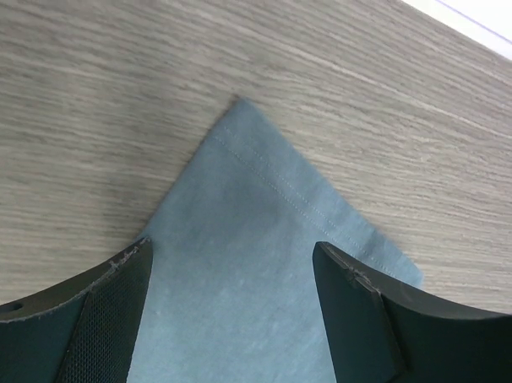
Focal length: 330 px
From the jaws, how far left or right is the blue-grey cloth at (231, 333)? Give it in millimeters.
Left 3 millimetres
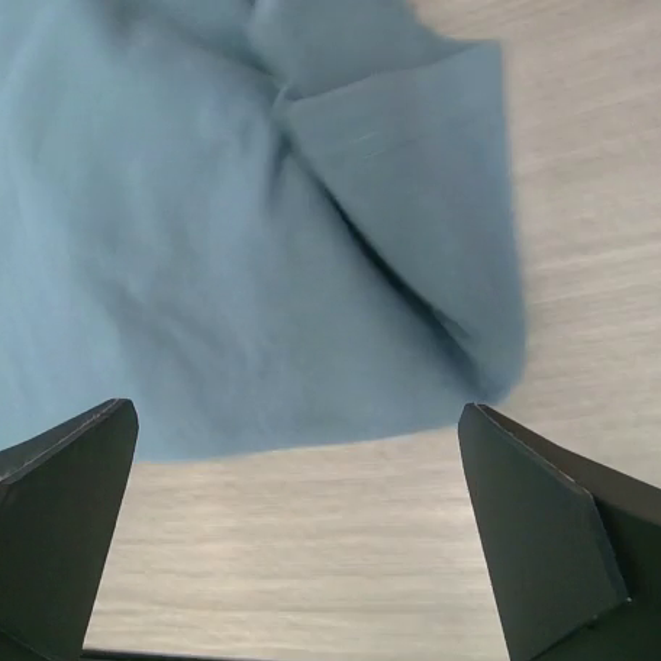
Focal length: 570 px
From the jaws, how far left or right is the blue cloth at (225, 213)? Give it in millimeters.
Left 34 millimetres
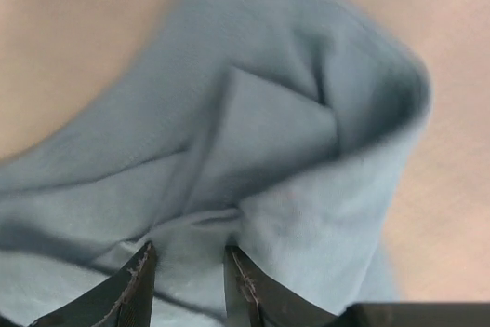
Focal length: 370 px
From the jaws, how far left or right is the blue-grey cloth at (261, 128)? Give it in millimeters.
Right 27 millimetres
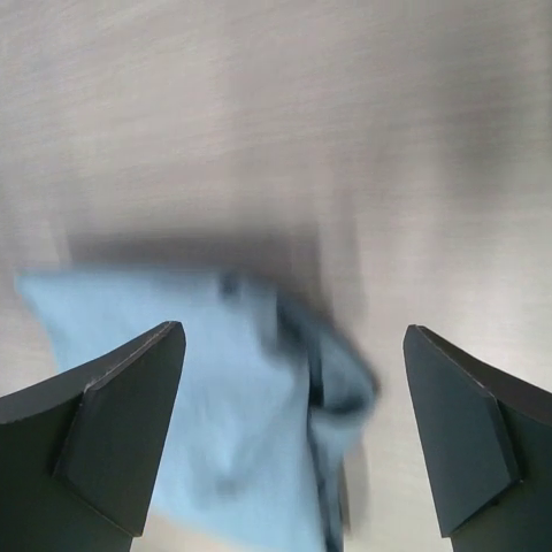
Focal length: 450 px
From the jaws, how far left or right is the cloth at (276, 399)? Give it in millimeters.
Left 10 millimetres
